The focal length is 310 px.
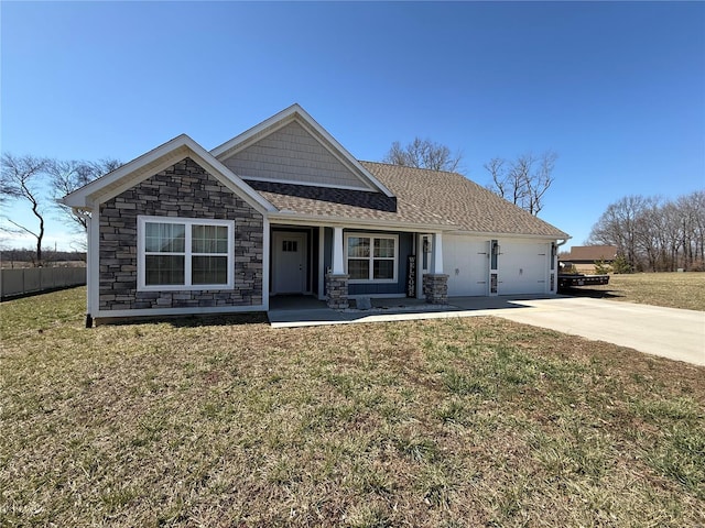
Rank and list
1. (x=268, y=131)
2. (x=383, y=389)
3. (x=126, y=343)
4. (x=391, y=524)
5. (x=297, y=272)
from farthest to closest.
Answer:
(x=297, y=272)
(x=268, y=131)
(x=126, y=343)
(x=383, y=389)
(x=391, y=524)

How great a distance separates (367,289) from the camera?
11.1 meters

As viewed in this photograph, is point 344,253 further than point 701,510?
Yes

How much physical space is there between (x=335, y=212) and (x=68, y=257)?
124ft

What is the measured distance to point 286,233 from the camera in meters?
12.1

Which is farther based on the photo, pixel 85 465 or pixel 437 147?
pixel 437 147

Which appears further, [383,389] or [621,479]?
[383,389]

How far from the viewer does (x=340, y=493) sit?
218 centimetres

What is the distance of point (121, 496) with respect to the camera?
2.13 metres

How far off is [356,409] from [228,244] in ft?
20.2

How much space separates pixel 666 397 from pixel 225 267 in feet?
27.9

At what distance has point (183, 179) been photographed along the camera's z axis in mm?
7695

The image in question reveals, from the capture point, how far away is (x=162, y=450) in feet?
8.65

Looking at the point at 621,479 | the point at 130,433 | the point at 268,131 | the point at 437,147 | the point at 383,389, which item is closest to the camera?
the point at 621,479

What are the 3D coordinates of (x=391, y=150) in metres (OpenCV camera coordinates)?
(3.69, -10.77, 29.36)

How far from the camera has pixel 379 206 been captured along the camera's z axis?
35.3 ft

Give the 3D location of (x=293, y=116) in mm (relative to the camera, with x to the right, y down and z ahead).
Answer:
(-1988, -4997, 10484)

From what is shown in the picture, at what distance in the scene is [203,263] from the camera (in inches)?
314

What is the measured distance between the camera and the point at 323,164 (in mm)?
11117

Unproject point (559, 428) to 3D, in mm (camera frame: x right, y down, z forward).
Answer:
(2024, 1614, 3047)

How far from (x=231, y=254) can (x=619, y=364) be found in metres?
8.19

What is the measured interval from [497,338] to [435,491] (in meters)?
4.55

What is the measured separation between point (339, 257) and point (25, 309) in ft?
34.3
